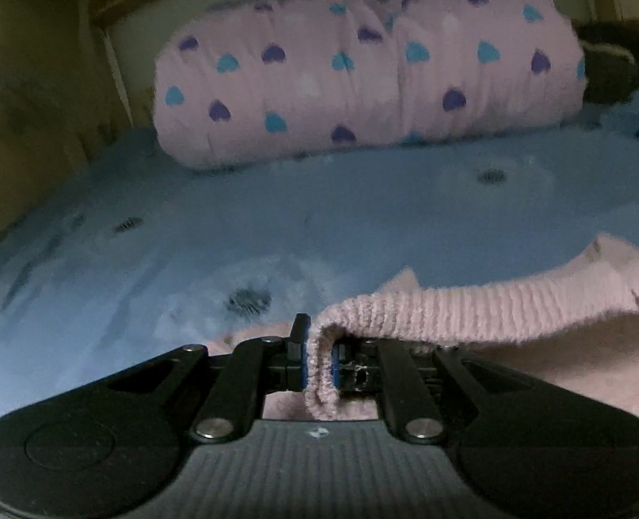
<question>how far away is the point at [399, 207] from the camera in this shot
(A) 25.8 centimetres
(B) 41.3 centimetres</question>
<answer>(B) 41.3 centimetres</answer>
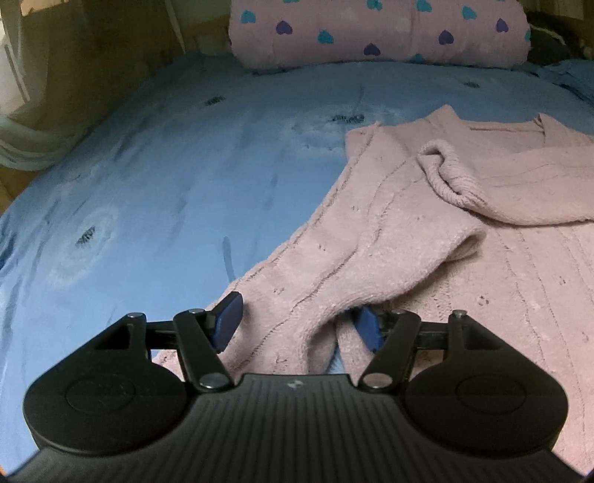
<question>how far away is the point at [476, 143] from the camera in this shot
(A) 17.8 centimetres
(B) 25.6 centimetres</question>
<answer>(B) 25.6 centimetres</answer>
